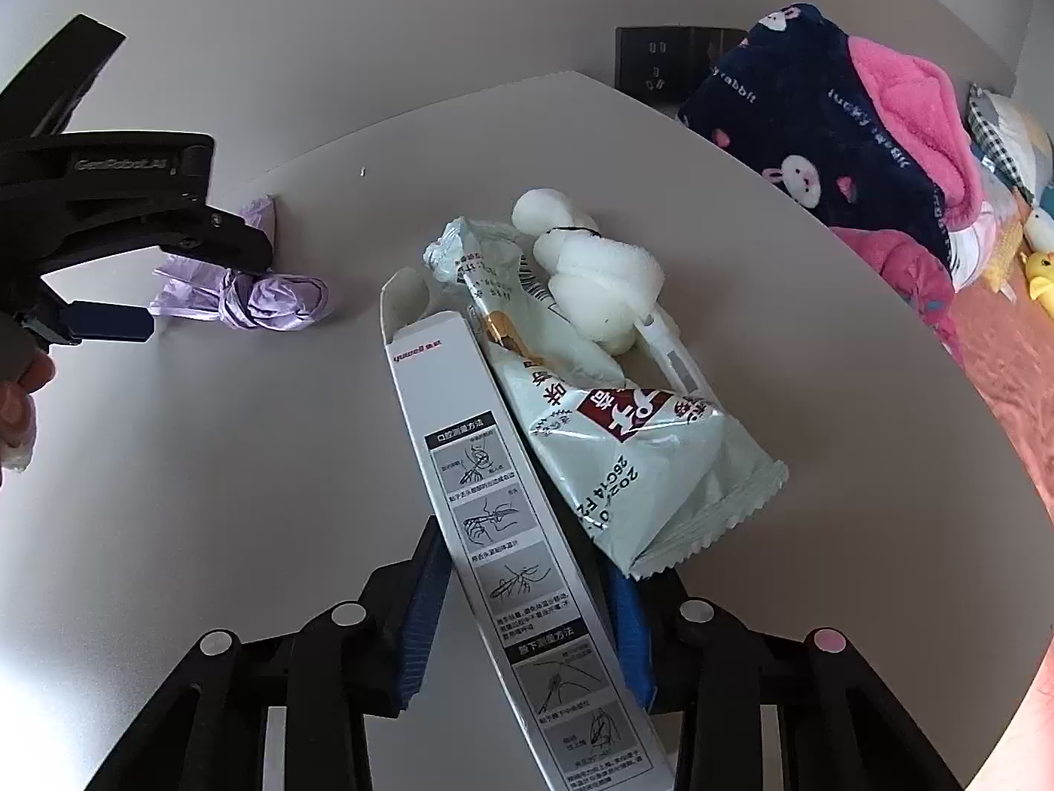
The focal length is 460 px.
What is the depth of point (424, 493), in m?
0.136
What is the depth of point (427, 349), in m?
0.126
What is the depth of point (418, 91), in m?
0.265
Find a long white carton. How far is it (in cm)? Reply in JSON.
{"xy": [595, 746], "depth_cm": 7.8}
